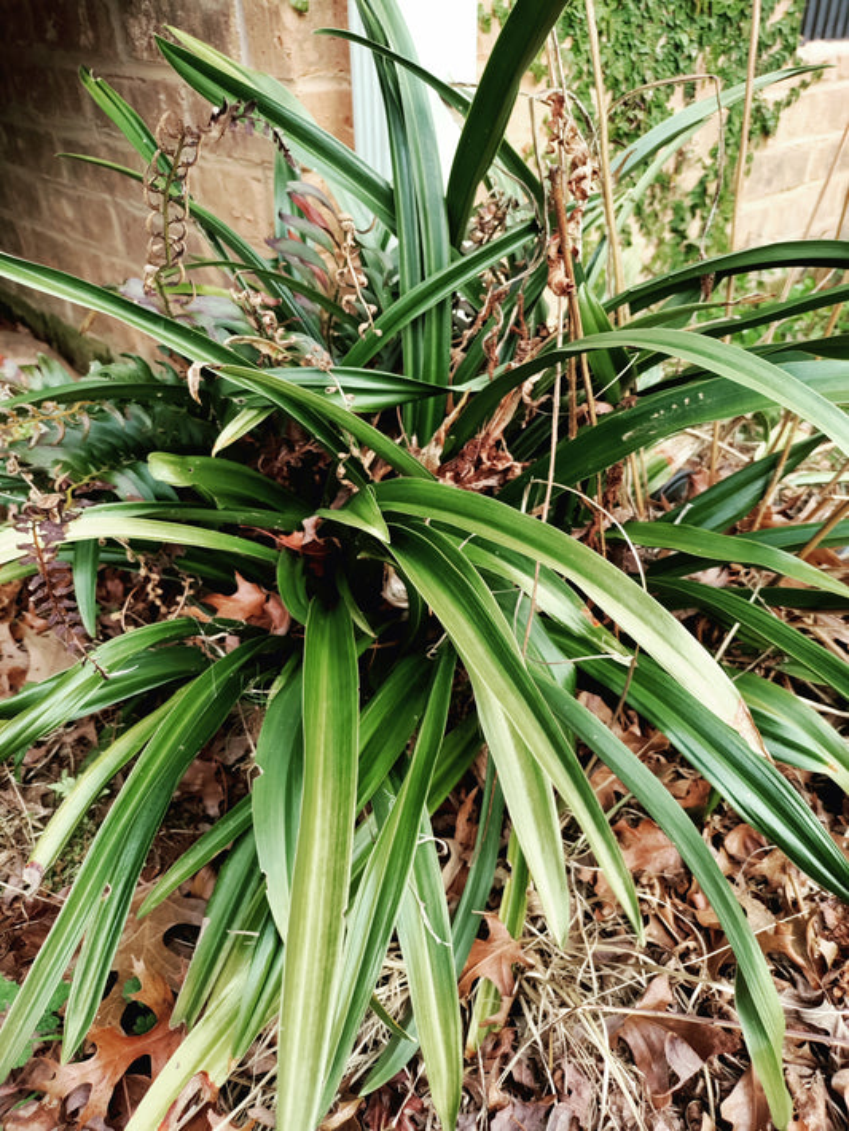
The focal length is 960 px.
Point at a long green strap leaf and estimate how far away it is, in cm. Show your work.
Location: (389, 875)
Endpoints: (325, 1098), (449, 652)
Size in pixels = √((449 - 325)² + (1098 - 652)²) = 463 px
True size ≈ 32.8 cm
Distance = focal length × true size / size in pixels = 960 × 32.8 / 463 = 68.0 cm
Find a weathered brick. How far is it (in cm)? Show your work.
Location: (148, 94)
Endpoints: (104, 77), (182, 104)
Size in pixels = √((182 - 104)² + (104 - 77)²) = 83 px
True size ≈ 12.0 cm
Distance = focal length × true size / size in pixels = 960 × 12.0 / 83 = 138.8 cm
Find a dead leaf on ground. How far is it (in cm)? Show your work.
Location: (148, 950)
Endpoints: (99, 1025), (183, 897)
Size in pixels = √((183 - 99)² + (1025 - 897)²) = 153 px
True size ≈ 12.7 cm
Distance = focal length × true size / size in pixels = 960 × 12.7 / 153 = 79.7 cm
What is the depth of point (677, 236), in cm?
168.9
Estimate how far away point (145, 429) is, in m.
0.89
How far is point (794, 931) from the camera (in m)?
0.81
